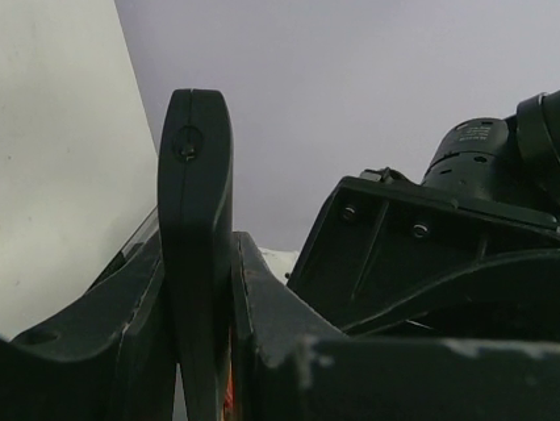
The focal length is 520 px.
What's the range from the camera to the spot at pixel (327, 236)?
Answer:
Roughly 0.222 metres.
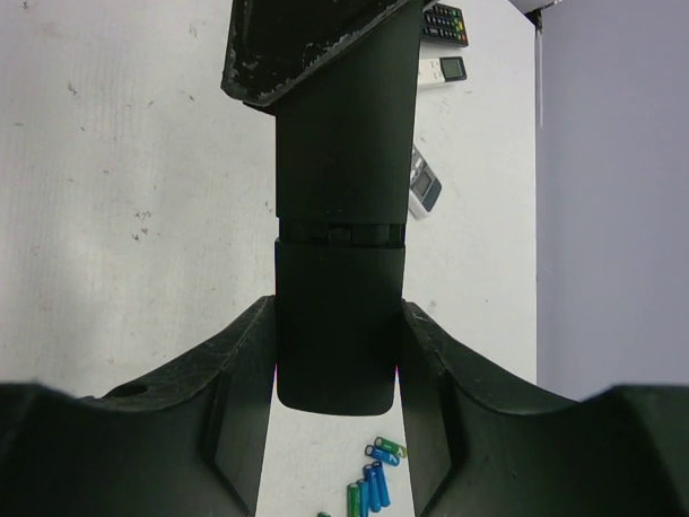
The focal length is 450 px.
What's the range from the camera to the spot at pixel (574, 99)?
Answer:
Roughly 0.716 metres.
